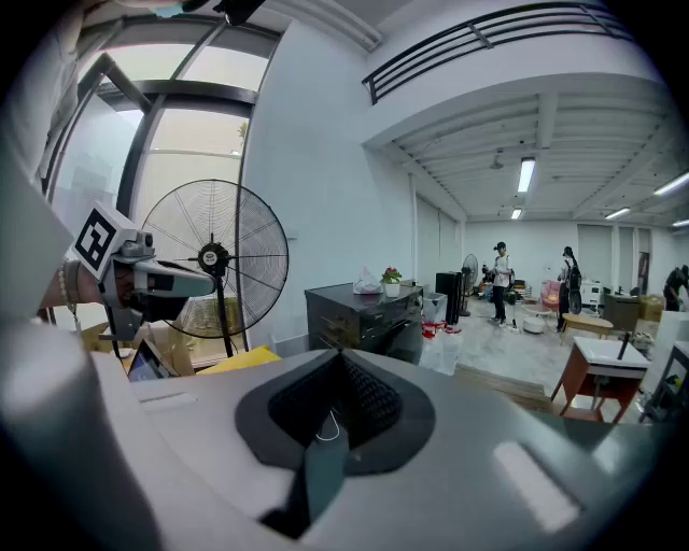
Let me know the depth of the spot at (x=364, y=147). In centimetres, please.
164.1 centimetres
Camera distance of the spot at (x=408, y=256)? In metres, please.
2.370 metres
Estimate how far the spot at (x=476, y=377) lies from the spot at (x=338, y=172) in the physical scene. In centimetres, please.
258.9 centimetres
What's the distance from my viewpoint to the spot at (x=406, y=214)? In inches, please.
90.6 inches
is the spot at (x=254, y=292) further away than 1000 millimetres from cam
no
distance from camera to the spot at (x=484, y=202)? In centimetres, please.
342.4 centimetres
